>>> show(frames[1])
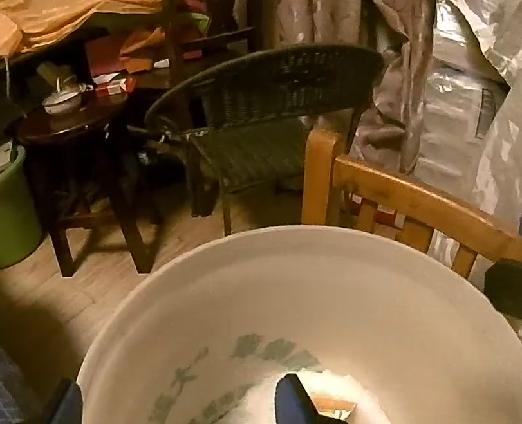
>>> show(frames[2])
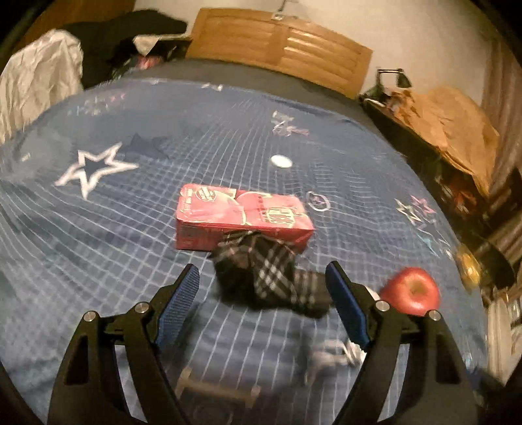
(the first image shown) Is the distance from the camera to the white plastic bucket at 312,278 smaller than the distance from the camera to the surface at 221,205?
Yep
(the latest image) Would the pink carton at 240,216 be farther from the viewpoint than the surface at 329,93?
Nope
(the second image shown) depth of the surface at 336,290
95 mm
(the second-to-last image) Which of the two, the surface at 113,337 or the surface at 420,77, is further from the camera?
The surface at 420,77
